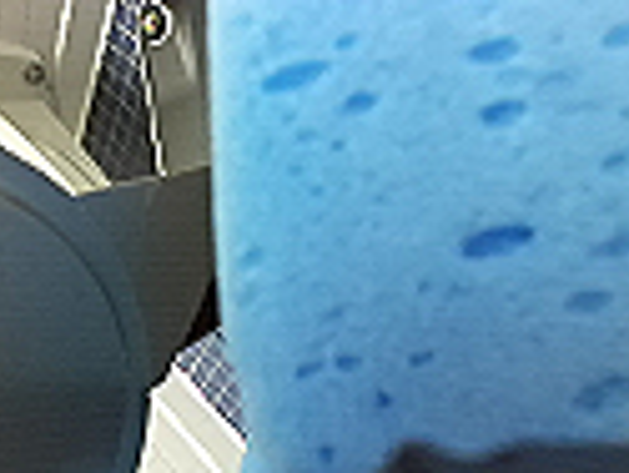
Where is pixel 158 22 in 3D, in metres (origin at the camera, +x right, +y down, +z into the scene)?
(-0.212, -0.291, 0.582)

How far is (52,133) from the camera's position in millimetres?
833

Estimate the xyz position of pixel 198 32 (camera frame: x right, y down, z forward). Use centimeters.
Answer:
(-14.8, -26.1, 55.2)

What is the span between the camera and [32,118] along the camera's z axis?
2.708 feet

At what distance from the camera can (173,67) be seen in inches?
23.26

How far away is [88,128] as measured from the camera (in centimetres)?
96.1

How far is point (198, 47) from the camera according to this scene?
55.8 cm

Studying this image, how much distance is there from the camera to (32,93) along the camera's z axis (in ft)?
2.805

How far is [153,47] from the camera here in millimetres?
600

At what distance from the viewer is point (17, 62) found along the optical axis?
0.821 m

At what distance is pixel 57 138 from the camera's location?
2.702 feet
